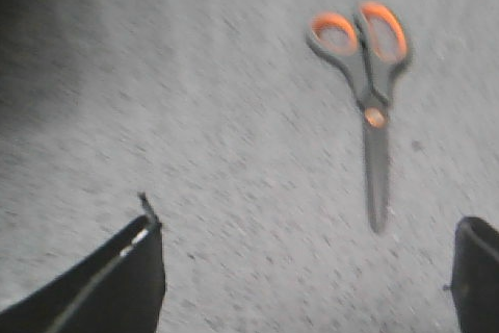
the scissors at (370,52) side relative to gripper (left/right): Right
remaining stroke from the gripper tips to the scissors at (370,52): 26.8 centimeters
